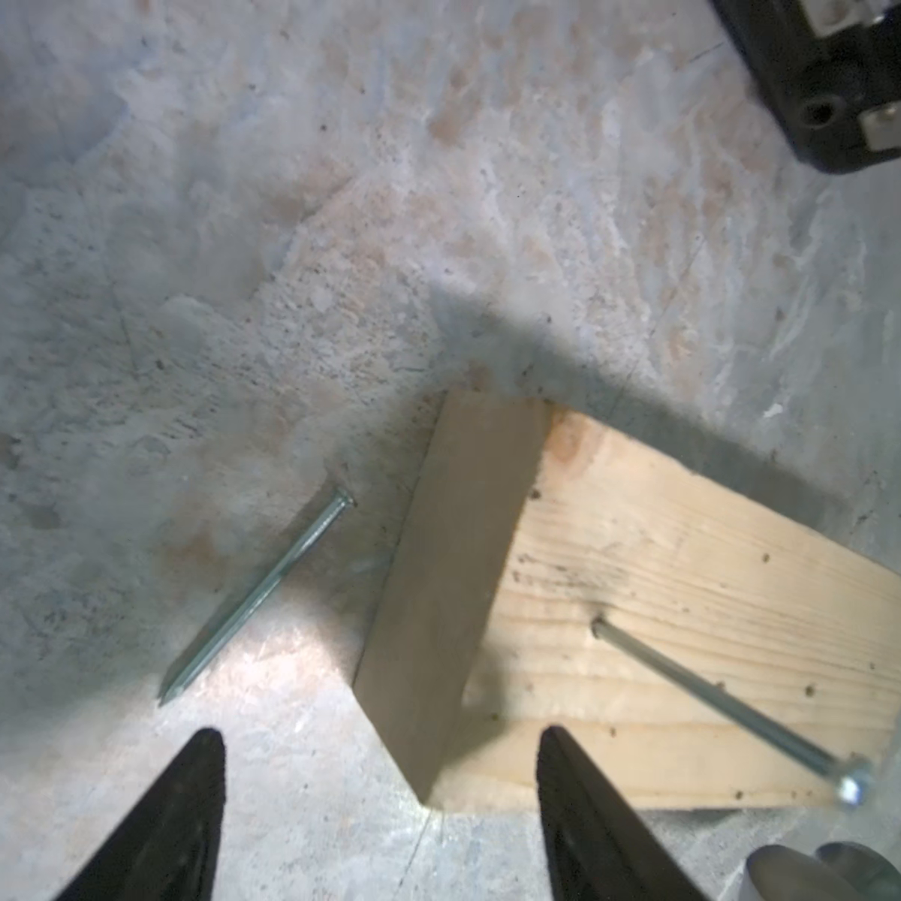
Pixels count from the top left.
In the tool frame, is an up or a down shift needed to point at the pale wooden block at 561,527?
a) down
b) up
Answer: b) up
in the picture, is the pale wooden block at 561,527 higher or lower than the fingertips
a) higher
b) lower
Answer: a) higher
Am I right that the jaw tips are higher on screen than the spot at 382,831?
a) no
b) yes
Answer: b) yes
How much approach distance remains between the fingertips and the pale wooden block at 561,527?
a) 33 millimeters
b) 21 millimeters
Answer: b) 21 millimeters
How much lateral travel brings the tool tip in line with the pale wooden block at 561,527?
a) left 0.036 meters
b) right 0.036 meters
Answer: b) right 0.036 meters
